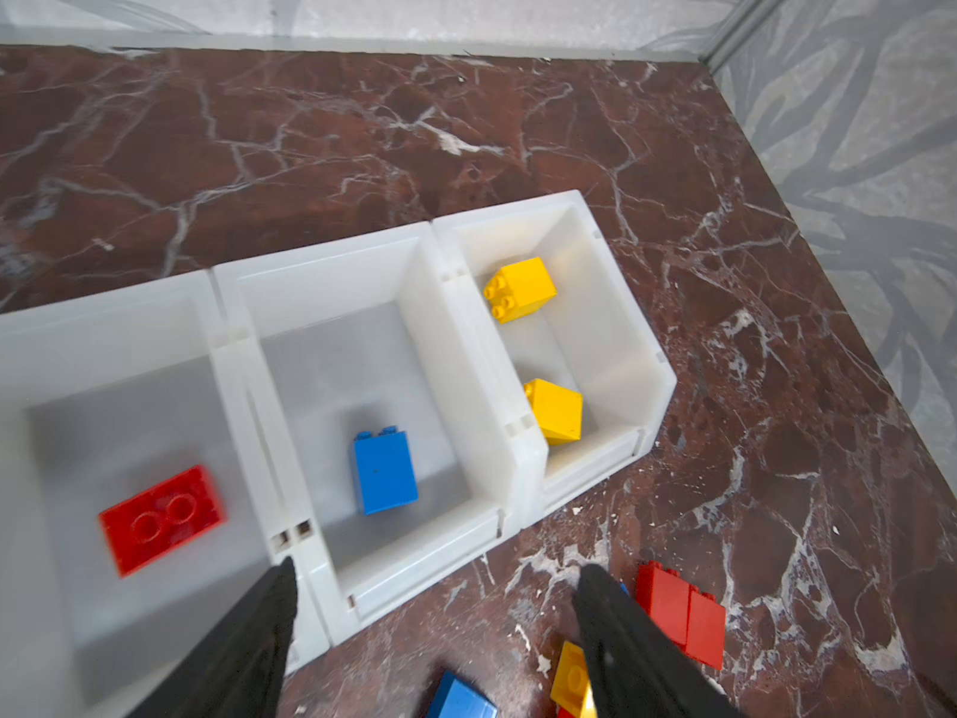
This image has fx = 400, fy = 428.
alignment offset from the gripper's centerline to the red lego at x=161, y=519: 13.8 cm left, then 7.3 cm down.
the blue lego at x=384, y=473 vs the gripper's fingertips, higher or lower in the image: Higher.
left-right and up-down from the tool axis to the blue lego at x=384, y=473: 2.9 cm left, then 7.2 cm down.
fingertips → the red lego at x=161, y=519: 17.8 cm.
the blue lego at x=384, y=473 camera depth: 23.1 cm.
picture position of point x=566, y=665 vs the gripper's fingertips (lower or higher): Lower.
